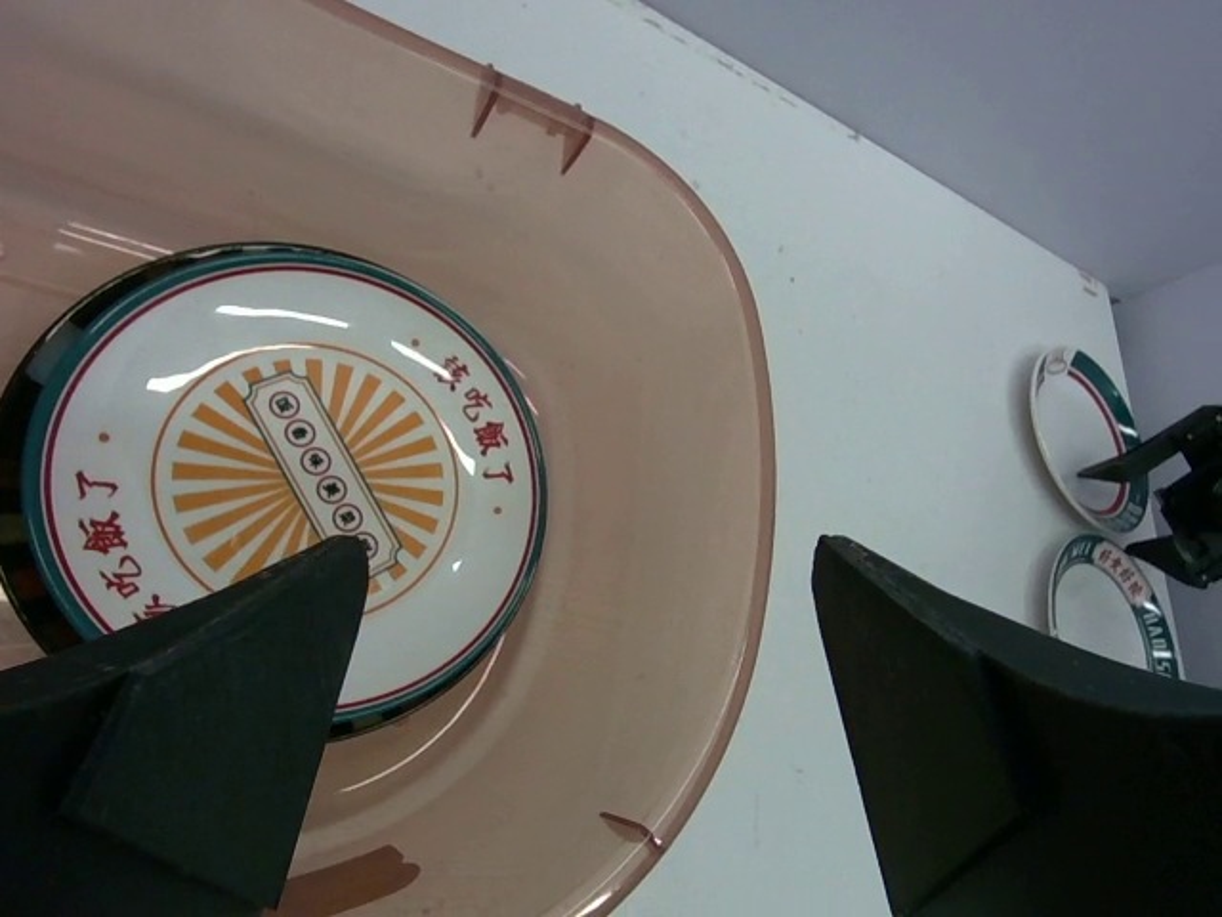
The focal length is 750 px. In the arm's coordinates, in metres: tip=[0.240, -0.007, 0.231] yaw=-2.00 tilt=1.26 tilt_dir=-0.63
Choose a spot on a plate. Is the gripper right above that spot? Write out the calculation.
Plate: at (289, 461)
Going straight down, the gripper lands at: (333, 646)
Gap right in the picture ~ -0.036 m
Gap up in the picture ~ 0.071 m
Picture right, in the arm's axes = (cos(yaw), sin(yaw)) = (cos(-2.00), sin(-2.00)) = (-0.416, -0.909)
Picture up, in the arm's axes = (-sin(yaw), cos(yaw)) = (0.909, -0.416)
Move = gap right * picture right + gap up * picture up = -0.036 * (-0.416, -0.909) + 0.071 * (0.909, -0.416) = (0.080, 0.003) m
Target = tip + move = (0.240, -0.007) + (0.080, 0.003) = (0.320, -0.004) m
Length of the move = sqrt(0.080**2 + 0.003**2) = 0.080 m
Lined up (within 0.02 m)? 0.080 >= 0.02, so no
